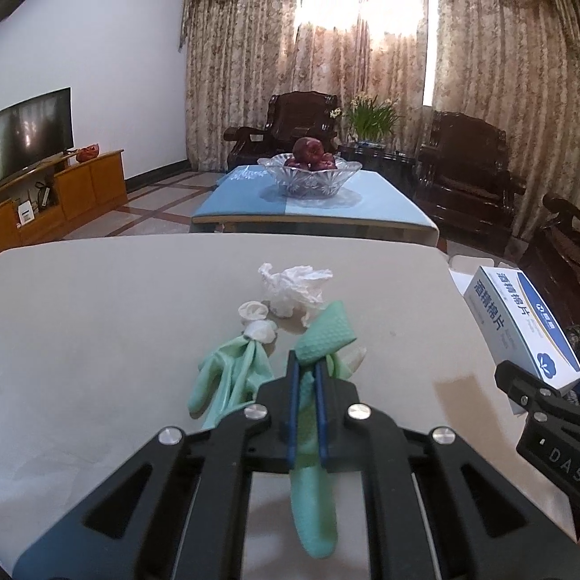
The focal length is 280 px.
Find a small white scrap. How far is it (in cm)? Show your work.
Position in the image: (252, 310)
Opposite edges: (239, 315), (267, 307)
Apparent size = √((267 - 239)² + (315 - 307)²) = 29 px
Real size ≈ 3.1 cm
Distance = focal length × real size / apparent size = 280 × 3.1 / 29 = 29.9 cm
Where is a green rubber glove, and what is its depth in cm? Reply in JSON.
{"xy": [325, 337], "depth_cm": 11.2}
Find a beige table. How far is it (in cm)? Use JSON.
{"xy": [82, 321], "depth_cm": 28.2}
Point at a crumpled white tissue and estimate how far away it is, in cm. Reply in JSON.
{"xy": [294, 288], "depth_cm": 28.1}
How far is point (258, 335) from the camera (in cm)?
25.8
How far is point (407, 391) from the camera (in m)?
0.24
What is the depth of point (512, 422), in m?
0.20
